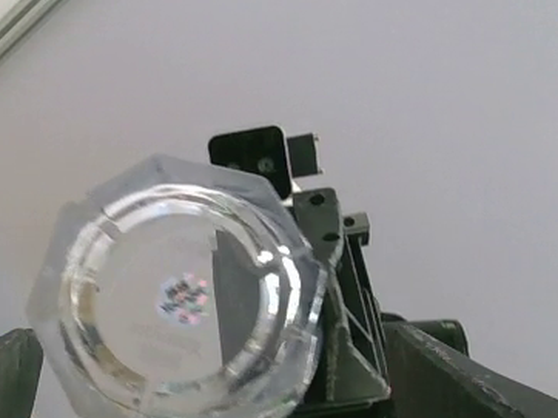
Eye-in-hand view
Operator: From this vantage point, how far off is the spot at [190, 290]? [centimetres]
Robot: 13.5 centimetres
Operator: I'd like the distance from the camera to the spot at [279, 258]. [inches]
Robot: 5.4 inches
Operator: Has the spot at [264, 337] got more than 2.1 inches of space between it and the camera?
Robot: yes
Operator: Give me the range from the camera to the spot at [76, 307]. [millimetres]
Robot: 134 millimetres
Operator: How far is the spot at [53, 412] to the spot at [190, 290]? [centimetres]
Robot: 75.2 centimetres
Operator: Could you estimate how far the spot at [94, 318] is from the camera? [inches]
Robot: 5.3 inches
